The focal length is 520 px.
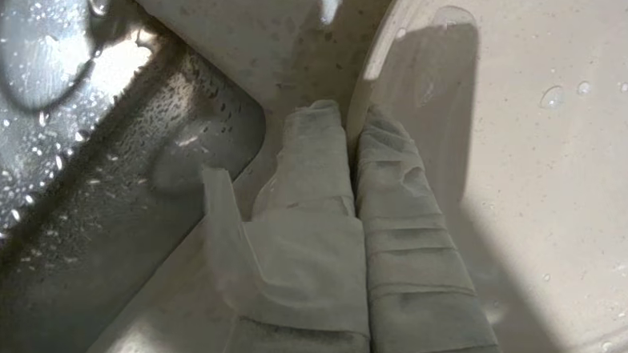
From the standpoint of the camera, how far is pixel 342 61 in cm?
14.2

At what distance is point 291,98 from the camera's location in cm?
14.1

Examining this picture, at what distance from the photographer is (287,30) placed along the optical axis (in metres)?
0.135

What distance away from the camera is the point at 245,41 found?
0.135m

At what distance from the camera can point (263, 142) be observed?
14.4 cm

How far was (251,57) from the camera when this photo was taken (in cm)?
13.6

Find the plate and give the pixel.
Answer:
[582, 126]
